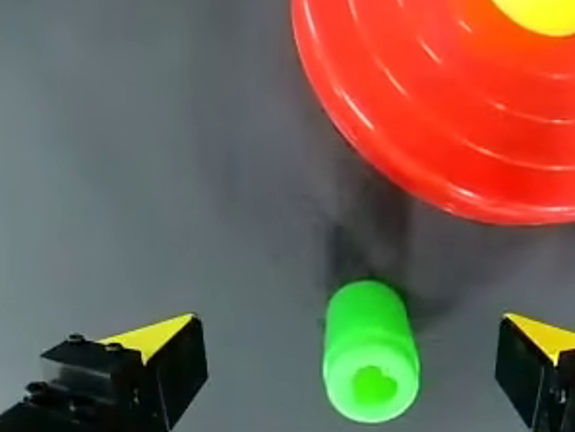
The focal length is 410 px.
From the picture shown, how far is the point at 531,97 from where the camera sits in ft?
0.34

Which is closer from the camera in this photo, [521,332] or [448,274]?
[521,332]

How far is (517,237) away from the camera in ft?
0.42

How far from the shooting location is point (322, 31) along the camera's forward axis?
11.4cm

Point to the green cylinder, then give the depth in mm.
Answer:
[366, 351], 88 mm

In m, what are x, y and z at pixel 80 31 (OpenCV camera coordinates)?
(-0.098, -0.078, 0.155)

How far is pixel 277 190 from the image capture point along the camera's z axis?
5.64 inches

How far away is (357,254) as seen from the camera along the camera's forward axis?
140 millimetres

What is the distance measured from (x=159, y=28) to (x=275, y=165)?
0.07m

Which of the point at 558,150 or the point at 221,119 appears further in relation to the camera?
the point at 221,119

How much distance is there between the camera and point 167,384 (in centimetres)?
9.5

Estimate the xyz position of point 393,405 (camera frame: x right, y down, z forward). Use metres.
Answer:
(0.023, 0.045, 0.087)

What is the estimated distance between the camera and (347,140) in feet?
0.42

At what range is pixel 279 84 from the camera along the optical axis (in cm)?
14.0

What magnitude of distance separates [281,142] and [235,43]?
0.04 meters

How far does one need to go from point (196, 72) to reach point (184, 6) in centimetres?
2.9
